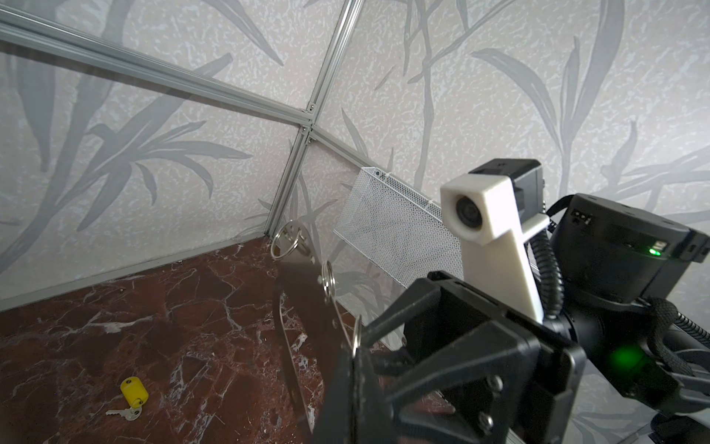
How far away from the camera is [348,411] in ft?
0.214

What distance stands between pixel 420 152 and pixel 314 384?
1.827ft

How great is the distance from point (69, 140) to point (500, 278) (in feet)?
1.919

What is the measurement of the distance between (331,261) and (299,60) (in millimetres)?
540

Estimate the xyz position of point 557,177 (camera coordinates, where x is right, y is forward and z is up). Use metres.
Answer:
(0.429, 0.522, 0.085)

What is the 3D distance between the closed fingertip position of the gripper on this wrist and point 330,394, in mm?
24

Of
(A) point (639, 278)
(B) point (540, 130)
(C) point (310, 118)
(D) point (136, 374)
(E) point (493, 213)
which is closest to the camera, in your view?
(E) point (493, 213)

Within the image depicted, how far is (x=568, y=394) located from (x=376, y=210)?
550mm

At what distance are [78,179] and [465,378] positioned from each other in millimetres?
597

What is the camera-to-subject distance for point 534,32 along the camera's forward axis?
50.7 cm

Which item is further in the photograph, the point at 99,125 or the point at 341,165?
the point at 341,165

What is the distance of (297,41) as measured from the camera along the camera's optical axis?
1.957 ft

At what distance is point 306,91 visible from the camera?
0.698m

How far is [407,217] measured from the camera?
24.61 inches

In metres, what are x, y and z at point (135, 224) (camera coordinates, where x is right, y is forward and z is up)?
(-0.456, 0.519, -0.007)

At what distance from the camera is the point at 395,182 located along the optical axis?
0.648m

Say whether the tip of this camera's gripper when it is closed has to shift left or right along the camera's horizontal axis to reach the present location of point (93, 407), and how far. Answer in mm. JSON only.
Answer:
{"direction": "left", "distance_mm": 358}

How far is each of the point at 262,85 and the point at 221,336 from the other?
524 mm

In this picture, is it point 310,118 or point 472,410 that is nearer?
point 472,410

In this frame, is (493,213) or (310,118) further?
(310,118)

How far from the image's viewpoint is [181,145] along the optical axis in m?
0.511

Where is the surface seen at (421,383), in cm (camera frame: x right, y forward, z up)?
(3.2, 11.6, -7.1)

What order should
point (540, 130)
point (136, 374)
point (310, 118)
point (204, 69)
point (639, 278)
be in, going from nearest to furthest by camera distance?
point (639, 278) → point (136, 374) → point (204, 69) → point (540, 130) → point (310, 118)

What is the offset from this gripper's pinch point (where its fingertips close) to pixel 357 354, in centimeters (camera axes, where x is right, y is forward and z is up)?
(0.2, -0.6, 0.7)

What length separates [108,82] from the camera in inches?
14.76

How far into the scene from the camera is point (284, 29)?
553mm

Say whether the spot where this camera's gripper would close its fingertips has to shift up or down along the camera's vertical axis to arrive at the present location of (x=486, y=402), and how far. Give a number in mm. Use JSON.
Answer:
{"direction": "down", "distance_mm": 36}
